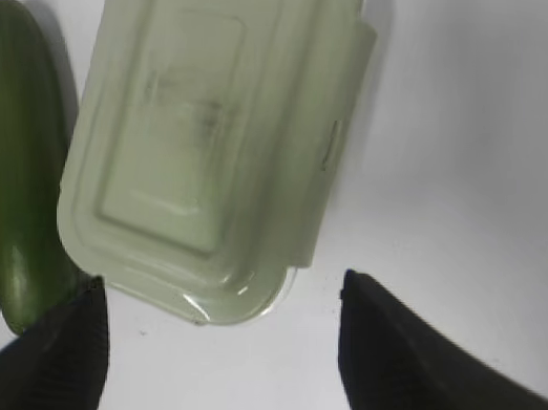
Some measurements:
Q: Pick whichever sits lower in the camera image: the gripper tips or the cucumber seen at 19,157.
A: The gripper tips
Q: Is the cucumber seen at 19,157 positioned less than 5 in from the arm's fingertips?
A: Nope
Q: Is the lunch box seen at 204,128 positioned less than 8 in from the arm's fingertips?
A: Yep
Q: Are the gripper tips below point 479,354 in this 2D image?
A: Nope
